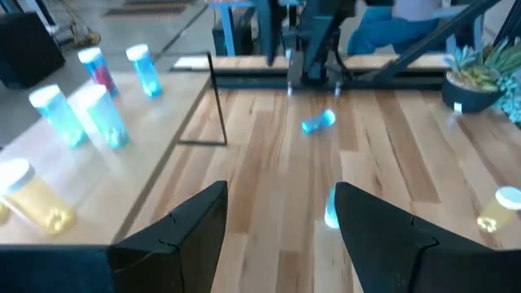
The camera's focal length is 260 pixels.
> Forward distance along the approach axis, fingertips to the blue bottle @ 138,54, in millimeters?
246 millimeters
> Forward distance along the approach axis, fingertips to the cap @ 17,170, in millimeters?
67 millimeters
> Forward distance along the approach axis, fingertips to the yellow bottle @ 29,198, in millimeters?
66 millimeters
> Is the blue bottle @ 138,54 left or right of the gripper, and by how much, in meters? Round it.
0.16 meters left
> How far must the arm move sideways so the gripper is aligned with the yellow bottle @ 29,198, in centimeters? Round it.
18 centimeters left
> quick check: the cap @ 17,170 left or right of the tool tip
Left
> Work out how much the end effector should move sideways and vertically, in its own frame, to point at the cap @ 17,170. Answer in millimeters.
179 millimeters left, 20 millimeters down
